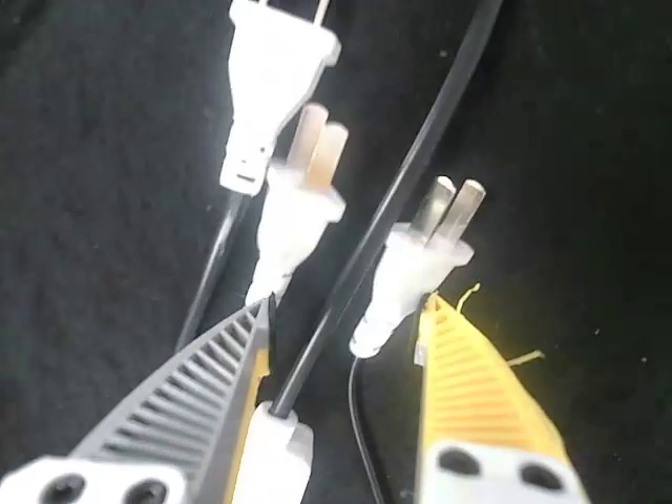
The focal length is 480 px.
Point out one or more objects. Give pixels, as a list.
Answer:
- black cord (420, 137)

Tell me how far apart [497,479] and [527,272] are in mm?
69

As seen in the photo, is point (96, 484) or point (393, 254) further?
point (393, 254)

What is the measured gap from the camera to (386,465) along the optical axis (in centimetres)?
14.8

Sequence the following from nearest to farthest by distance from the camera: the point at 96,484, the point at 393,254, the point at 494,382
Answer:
the point at 96,484 < the point at 494,382 < the point at 393,254

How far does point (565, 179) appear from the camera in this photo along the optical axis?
121mm

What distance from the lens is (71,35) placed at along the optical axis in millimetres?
120

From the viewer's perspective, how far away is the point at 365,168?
4.89 inches

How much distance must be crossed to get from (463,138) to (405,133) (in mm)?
14

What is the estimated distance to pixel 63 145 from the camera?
0.129 m

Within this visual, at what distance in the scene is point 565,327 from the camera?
5.16 inches

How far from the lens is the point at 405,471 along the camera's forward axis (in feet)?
0.483

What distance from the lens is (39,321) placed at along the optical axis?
0.144 meters

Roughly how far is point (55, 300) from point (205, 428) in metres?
0.084

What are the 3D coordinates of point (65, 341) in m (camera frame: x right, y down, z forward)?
(-0.078, 0.029, 0.145)

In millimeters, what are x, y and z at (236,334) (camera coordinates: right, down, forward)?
(-20, 21, 110)

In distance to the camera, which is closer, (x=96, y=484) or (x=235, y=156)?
(x=96, y=484)
